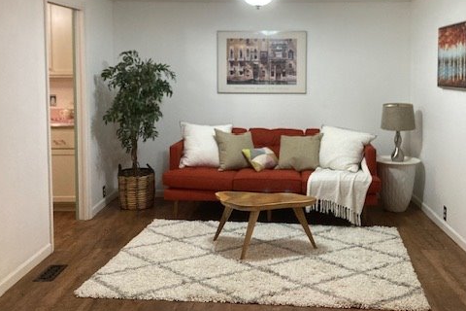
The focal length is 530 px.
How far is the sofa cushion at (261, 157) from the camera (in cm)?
542.2
